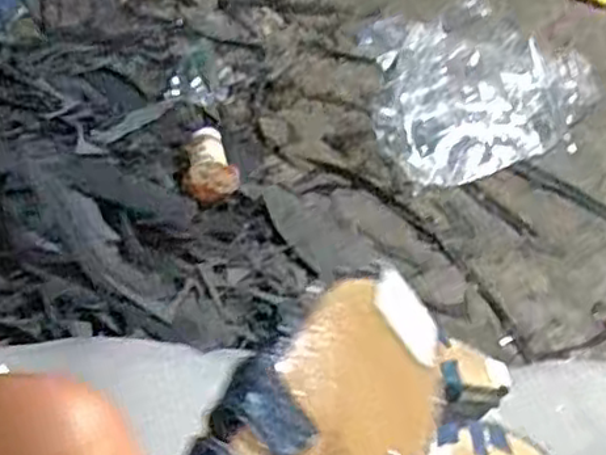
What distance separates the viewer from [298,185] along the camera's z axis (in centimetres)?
119.6

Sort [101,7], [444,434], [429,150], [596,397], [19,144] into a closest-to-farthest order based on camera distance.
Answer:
[444,434] < [596,397] < [19,144] < [429,150] < [101,7]

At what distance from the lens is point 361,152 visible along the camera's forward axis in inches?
49.60

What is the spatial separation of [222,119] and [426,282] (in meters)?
0.413

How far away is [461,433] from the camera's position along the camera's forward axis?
0.835 meters

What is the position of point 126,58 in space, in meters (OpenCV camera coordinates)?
(-0.277, -0.266, 1.340)

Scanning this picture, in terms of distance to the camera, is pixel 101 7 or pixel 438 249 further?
pixel 101 7

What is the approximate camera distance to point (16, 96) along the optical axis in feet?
3.923

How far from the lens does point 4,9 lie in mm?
1333

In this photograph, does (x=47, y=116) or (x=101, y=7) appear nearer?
(x=47, y=116)

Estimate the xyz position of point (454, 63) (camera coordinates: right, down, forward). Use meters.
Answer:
(0.238, -0.258, 1.326)

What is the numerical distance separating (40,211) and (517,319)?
1.914ft

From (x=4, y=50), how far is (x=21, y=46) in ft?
0.084

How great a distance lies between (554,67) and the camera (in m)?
1.426

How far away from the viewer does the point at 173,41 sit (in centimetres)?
139.7

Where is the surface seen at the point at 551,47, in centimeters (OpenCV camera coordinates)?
(43.4, -31.4, 147.0)

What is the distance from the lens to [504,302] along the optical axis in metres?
1.056

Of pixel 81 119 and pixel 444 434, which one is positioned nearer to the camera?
pixel 444 434

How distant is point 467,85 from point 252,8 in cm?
42.1

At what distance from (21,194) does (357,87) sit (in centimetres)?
63.3

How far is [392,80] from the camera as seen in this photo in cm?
139.1

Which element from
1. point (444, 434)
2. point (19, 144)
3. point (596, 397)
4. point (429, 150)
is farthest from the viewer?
point (429, 150)

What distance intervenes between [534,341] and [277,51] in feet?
2.286
